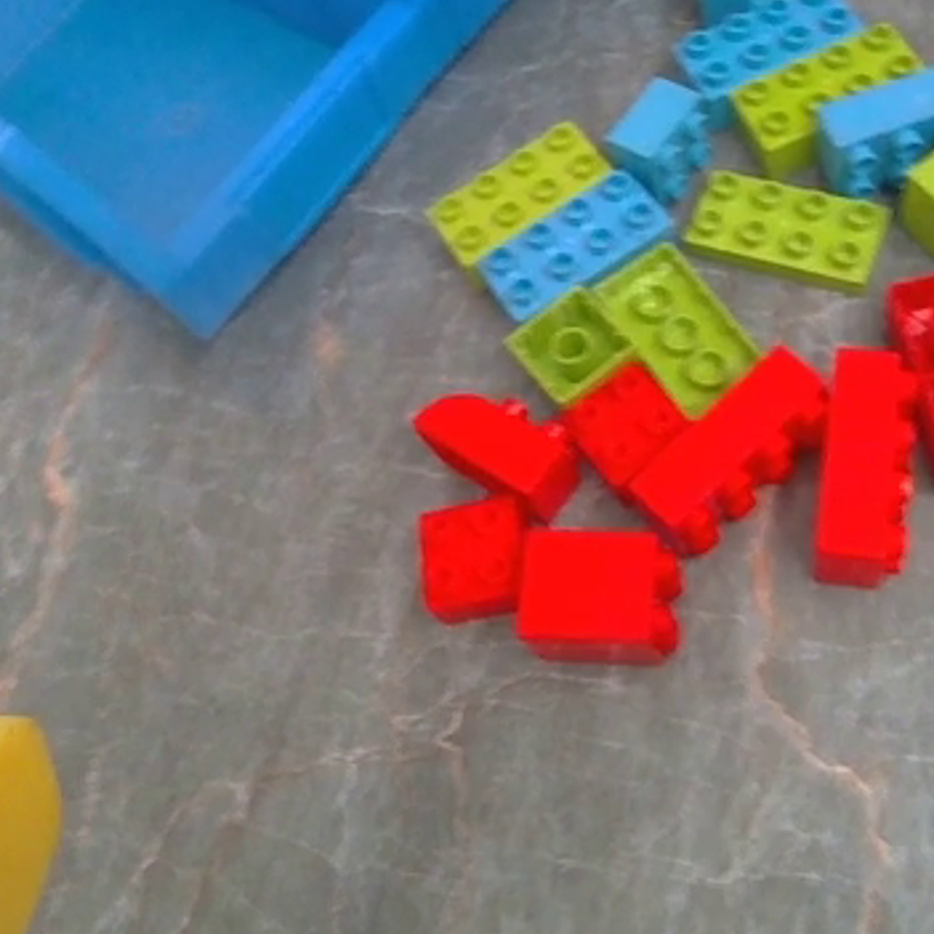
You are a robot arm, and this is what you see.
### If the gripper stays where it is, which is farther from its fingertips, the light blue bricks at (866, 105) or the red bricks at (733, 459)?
the light blue bricks

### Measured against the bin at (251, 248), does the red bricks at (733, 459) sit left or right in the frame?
right

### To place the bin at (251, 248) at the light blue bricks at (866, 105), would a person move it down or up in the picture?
up

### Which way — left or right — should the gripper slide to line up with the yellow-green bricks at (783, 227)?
right

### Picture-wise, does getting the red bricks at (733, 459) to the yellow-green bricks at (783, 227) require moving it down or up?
up

